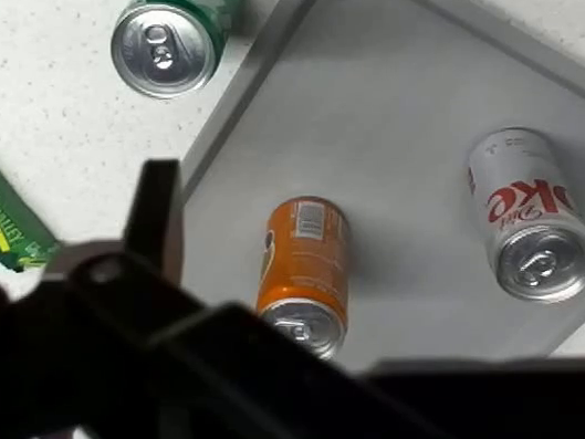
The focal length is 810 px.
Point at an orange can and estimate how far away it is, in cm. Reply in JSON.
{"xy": [306, 254], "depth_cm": 52.2}
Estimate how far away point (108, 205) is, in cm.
58.8
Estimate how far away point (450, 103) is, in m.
0.521
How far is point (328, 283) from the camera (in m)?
0.505
